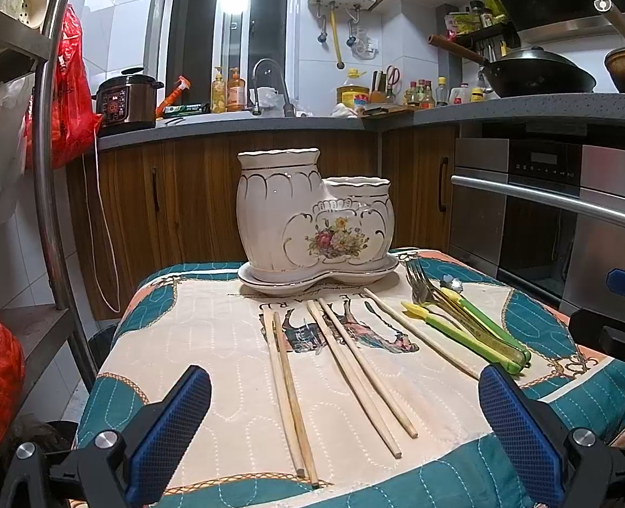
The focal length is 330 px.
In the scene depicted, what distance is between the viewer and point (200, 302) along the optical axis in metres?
0.338

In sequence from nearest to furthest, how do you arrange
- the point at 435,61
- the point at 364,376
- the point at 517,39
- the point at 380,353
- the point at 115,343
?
the point at 364,376
the point at 380,353
the point at 115,343
the point at 517,39
the point at 435,61

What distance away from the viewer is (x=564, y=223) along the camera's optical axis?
1.559ft

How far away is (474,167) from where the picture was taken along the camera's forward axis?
2.371ft

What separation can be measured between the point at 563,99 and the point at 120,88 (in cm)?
139.1

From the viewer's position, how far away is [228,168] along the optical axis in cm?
114.1

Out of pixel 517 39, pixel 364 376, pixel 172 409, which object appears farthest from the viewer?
pixel 517 39

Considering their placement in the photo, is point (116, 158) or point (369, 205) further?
point (116, 158)

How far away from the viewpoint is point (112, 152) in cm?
101.4

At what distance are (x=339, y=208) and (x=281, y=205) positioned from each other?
6.4 centimetres

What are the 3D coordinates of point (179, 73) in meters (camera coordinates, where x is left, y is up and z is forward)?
(0.768, 1.023, 1.584)

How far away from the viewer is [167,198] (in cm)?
111.6

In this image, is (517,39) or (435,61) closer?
(517,39)

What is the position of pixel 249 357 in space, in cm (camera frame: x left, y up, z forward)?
(4.9, -7.8, 24.4)

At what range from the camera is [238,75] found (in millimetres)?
1637

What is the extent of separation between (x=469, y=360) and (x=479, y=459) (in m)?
0.103

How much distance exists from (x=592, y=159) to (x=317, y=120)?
0.928 m

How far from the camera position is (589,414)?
0.479 feet

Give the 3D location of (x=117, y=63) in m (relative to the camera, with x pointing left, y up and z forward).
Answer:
(0.984, 0.959, 1.247)

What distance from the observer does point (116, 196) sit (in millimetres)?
1063

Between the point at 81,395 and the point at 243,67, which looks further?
the point at 243,67

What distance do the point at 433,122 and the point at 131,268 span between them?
115.0cm

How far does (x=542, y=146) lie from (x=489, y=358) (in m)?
0.507
